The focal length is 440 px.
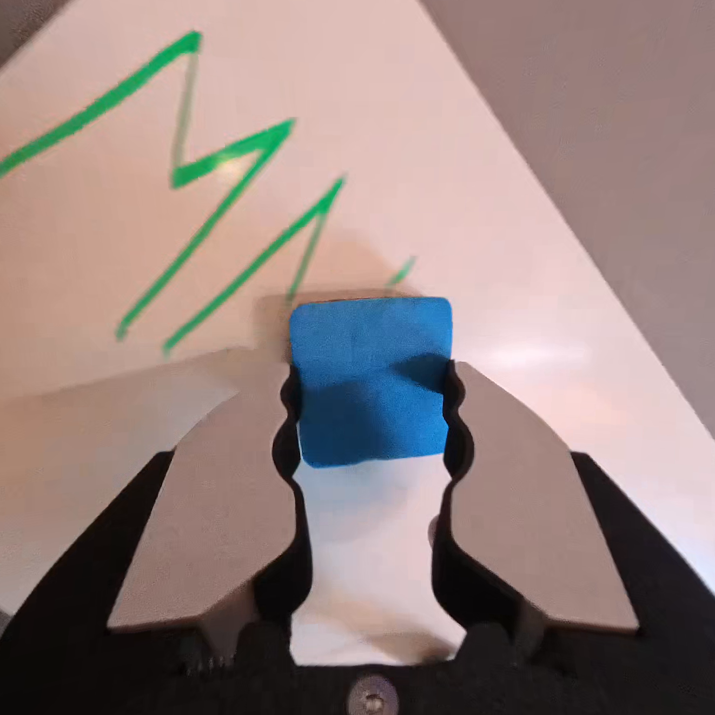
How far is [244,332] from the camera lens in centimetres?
14.7

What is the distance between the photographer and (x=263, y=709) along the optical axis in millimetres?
46

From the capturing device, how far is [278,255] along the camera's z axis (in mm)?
145

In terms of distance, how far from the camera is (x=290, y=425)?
10.4 cm

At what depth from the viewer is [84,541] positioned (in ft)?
0.236

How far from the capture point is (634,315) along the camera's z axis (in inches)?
6.55

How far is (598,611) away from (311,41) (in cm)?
16.0

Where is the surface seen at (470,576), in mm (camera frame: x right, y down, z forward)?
(18, 35, 65)

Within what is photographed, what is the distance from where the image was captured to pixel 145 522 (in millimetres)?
76

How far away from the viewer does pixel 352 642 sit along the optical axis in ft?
0.545

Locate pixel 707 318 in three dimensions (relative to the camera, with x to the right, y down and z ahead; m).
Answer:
(0.140, -0.015, 0.171)

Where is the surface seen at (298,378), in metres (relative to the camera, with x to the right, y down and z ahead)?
(-0.017, 0.007, 0.130)

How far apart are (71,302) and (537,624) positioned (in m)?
0.149

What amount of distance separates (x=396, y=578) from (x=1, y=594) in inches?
5.43

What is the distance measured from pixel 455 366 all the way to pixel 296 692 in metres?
0.090

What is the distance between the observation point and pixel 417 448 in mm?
138
